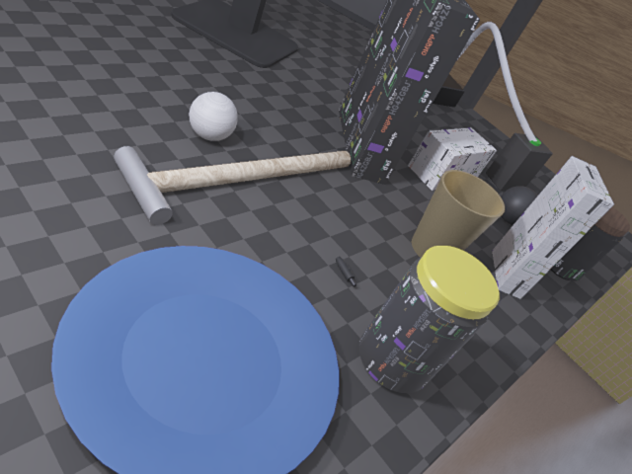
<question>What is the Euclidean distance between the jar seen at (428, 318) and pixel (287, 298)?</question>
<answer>161mm</answer>
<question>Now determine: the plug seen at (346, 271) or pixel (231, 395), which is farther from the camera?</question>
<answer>the plug seen at (346, 271)</answer>
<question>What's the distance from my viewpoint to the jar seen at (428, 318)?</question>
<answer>457mm</answer>
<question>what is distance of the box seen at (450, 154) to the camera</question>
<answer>810mm</answer>
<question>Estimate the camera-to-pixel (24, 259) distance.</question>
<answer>488mm</answer>
